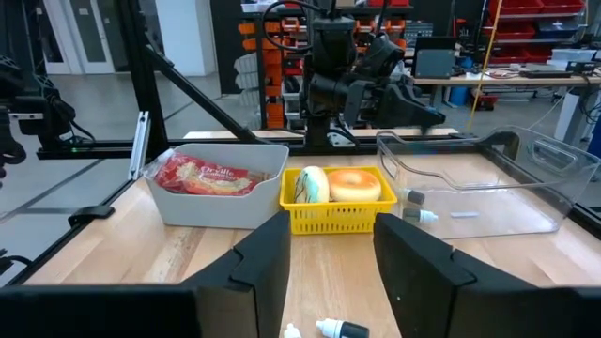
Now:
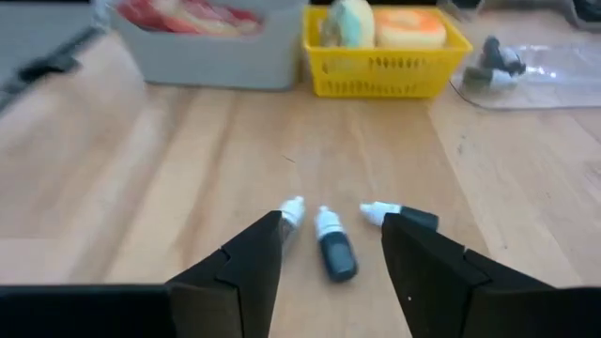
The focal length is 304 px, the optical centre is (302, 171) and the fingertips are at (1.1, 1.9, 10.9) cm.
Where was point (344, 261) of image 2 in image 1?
out of view
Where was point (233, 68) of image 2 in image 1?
[231, 215]
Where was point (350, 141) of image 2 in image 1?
[314, 269]
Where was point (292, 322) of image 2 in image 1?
out of view
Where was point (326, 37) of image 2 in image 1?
[298, 192]
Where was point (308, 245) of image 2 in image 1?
out of view
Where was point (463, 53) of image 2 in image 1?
[391, 204]
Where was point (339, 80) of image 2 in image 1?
[307, 223]
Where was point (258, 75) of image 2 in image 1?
[249, 220]
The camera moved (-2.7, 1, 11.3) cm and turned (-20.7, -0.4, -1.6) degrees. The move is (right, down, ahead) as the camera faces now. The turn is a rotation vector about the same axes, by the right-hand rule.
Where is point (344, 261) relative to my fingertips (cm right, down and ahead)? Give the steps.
In image 1: out of view, so can't triangulate
Depth by eye: about 16.9 cm
Right of the camera = (x - centre x) * depth / focal length = (344 - 302) * 16.9 / 304 = 2.3 cm
Down from the camera = (y - centre y) * depth / focal length = (261 - 171) * 16.9 / 304 = 5.0 cm
From the fingertips = (right, down, depth) - fingertips = (2.3, 5.0, 16.9) - (1.1, 1.9, 10.9) = (1.2, 3.1, 6.0) cm
Would closing now pinch that exact spot? no
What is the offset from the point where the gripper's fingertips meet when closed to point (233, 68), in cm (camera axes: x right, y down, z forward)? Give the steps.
In image 1: (231, 215)
Lens distortion: small
Without the rotation = (231, 215) rotated by (20.7, 0.4, 1.6) degrees = (233, 102)
Shift in y = 102 - 68 = 34 px
Pixels from centre = 102 - 171 = -69 px
Depth = (focal length * move down - pixels from centre * move ahead) / shift = (304 * 1 - (-69) * 11.3) / 34 = (304 - (-779.7)) / 34 = 1083.7 / 34 = 31.9 cm
Right of the camera = (x - centre x) * depth / focal length = (233 - 302) * 31.9 / 304 = -7.2 cm
Down from the camera = (y - centre y) * depth / focal length = (68 - 171) * 31.9 / 304 = -10.8 cm
From the fingertips = (right, down, depth) - fingertips = (-7.2, -10.8, 31.9) - (1.1, 1.9, 10.9) = (-8.3, -12.7, 21.0) cm
Would closing now pinch that exact spot? no
